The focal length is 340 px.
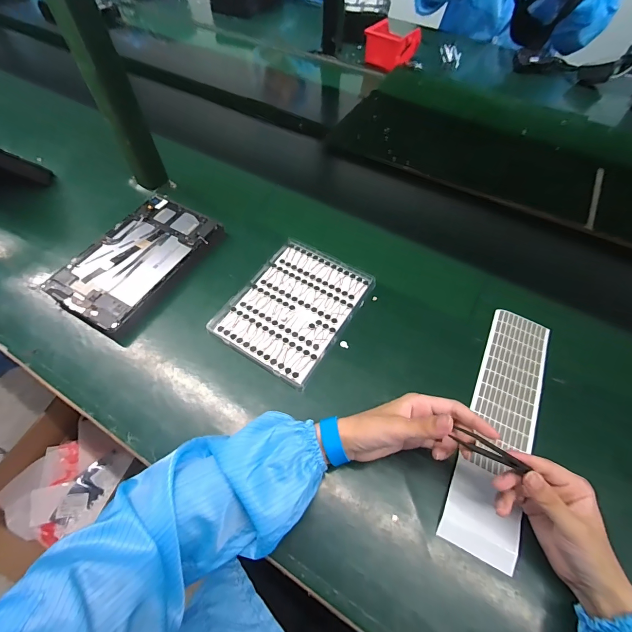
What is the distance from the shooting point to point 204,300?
52.5cm

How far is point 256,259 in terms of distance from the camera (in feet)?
1.882

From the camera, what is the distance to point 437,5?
1.023 m

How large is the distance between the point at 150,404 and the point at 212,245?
0.873ft

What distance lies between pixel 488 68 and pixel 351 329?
1183 millimetres

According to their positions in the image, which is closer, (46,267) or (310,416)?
(310,416)

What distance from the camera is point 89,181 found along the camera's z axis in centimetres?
65.3

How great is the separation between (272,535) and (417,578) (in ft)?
0.537

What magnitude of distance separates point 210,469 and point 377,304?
12.73 inches

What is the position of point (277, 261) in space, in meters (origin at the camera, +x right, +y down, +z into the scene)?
(-0.062, -0.089, 0.553)

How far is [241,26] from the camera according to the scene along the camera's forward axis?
118.3 centimetres

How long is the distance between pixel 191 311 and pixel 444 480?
408 millimetres

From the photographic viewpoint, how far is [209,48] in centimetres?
143.5

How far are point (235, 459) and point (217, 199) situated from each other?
0.509 meters

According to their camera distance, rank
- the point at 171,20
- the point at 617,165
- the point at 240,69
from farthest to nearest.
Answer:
the point at 240,69, the point at 171,20, the point at 617,165

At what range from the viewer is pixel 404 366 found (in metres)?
0.464

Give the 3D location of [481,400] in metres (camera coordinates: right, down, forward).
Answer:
(0.217, 0.111, 0.443)

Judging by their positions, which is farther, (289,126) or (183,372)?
(289,126)

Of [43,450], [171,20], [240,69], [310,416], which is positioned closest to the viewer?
[310,416]

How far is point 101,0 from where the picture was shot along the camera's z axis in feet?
3.457

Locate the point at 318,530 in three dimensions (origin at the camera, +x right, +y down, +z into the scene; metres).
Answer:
(0.002, 0.233, 0.367)

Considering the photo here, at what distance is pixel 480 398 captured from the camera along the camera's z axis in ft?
1.460

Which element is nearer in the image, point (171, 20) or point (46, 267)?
point (46, 267)
